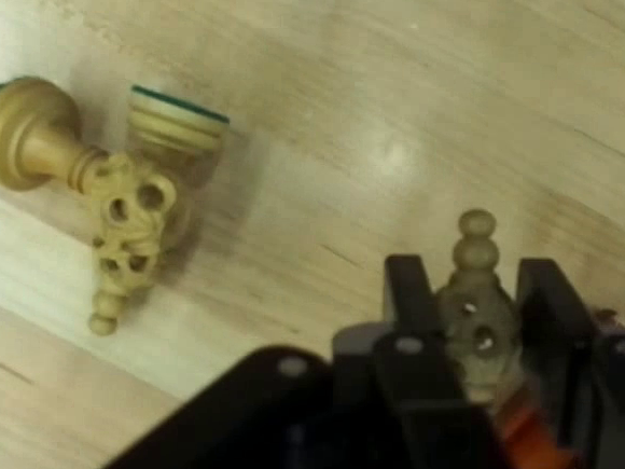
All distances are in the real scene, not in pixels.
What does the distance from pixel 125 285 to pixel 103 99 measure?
0.182ft

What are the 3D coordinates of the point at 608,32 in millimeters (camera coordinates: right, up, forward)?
(88, 60, 233)

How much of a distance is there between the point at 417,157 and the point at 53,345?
11.7cm

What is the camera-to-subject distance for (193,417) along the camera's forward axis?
107mm

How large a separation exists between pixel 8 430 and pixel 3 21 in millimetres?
115

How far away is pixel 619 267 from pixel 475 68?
0.241 ft

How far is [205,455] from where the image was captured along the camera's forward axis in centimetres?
9.9

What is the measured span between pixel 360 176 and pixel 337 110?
2.0cm

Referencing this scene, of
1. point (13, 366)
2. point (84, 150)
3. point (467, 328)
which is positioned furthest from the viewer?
point (13, 366)

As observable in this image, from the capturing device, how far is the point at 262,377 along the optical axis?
116 millimetres

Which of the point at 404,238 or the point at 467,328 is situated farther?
the point at 404,238

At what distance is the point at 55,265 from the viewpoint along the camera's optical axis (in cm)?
22.5

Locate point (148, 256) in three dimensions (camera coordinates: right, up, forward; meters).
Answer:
(-0.042, -0.005, 0.204)

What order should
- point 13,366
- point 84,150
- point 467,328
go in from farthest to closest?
point 13,366
point 84,150
point 467,328

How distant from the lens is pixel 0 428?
224 mm

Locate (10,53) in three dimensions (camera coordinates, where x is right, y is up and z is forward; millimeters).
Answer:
(-85, 51, 224)

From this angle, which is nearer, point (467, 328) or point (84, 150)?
point (467, 328)

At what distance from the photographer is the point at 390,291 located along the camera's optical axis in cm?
15.4

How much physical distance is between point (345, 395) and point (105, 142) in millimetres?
132

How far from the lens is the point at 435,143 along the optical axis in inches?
9.10

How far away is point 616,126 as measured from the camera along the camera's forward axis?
0.766ft

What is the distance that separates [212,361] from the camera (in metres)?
0.227

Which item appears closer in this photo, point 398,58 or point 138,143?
point 138,143
